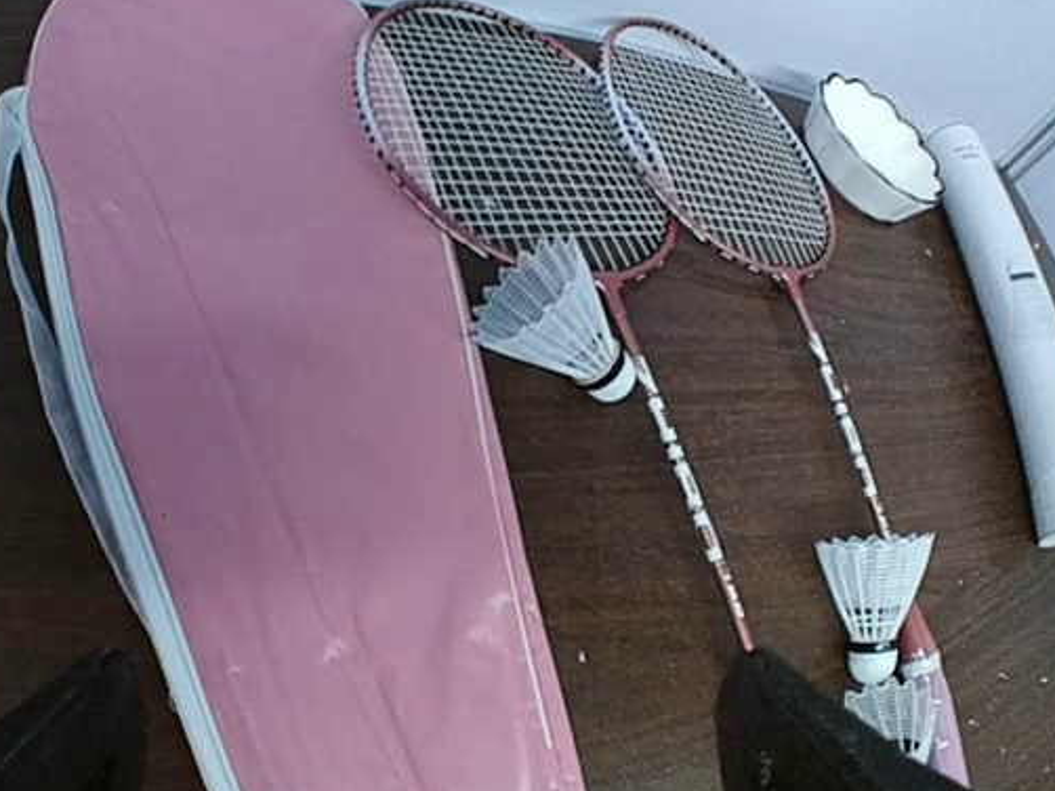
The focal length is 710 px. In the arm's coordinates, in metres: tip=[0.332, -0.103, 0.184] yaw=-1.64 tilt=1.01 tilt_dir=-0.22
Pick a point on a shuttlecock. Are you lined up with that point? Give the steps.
Shuttlecock: pixel (541, 316)
Going straight down, the gripper lands at: (320, 717)
Gap right in the picture ≈ 0.073 m
Gap up in the picture ≈ 0.154 m
Picture right, in the arm's axes = (cos(yaw), sin(yaw)) = (cos(-1.64), sin(-1.64)) = (-0.069, -0.998)
Picture up, in the arm's axes = (-sin(yaw), cos(yaw)) = (0.998, -0.069)
Move = gap right · picture right + gap up · picture up = 0.073 · (-0.069, -0.998) + 0.154 · (0.998, -0.069) = (0.149, -0.083) m
Goal = tip + move = (0.332, -0.103) + (0.149, -0.083) = (0.481, -0.186) m
Length of the move = √(0.149² + (-0.083)²) = 0.171 m
Lined up (within 0.02 m)? 0.171 ≥ 0.02, so no
